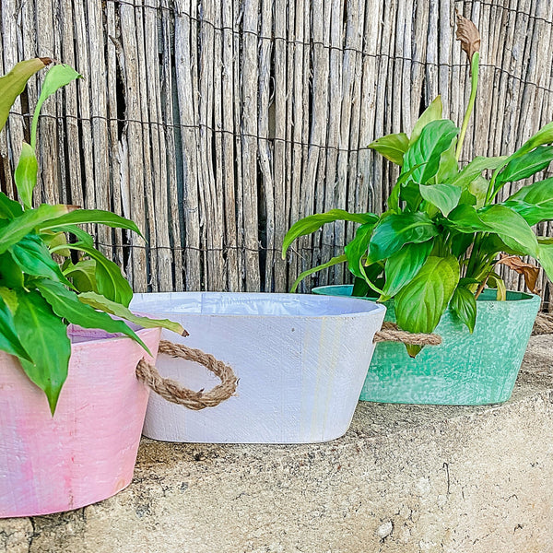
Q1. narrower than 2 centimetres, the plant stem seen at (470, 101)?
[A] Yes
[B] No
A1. [A]

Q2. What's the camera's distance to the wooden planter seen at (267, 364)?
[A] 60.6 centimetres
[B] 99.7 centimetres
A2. [B]

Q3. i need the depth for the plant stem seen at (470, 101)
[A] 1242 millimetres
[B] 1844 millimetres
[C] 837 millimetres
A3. [A]

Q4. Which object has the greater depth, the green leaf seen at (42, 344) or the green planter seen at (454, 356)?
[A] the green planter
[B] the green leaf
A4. [A]

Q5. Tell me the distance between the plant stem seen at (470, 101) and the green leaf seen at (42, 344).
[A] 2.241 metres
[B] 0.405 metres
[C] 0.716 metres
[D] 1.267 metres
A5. [C]

